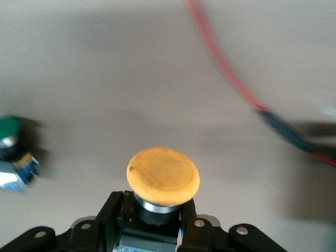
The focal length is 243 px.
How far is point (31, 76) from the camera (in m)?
0.230
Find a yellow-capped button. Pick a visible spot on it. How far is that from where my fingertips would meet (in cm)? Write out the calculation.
Where the fingertips would meet: at (151, 204), depth: about 16.4 cm
Yellow-capped button: at (163, 176), depth: about 12.3 cm
Ahead = object depth - fingertip depth = 12.3 - 16.4 = -4.1 cm
Right of the fingertips: about 0.9 cm
Down from the fingertips: about -3.0 cm
Distance = sqrt(ahead^2 + right^2 + down^2) = sqrt((-4.1)^2 + 0.9^2 + (-3.0)^2) = 5.2 cm
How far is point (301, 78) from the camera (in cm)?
18.8
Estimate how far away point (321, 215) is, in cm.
24.0
